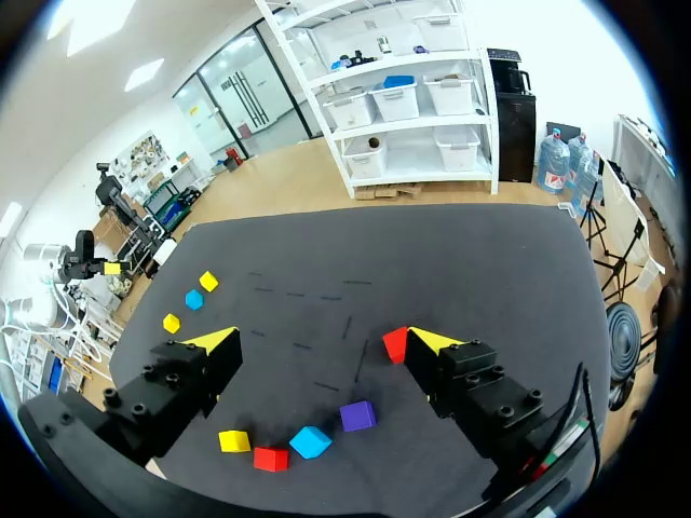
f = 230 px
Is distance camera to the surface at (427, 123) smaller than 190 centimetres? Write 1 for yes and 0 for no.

1

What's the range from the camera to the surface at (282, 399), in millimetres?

About 257 millimetres.

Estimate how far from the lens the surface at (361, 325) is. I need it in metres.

Depth: 0.296 metres.

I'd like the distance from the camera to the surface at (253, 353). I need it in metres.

I'd estimate 0.324 metres.

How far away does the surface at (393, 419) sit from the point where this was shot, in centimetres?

Its depth is about 19.8 centimetres.

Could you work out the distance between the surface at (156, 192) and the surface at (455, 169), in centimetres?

roughly 363.5 centimetres

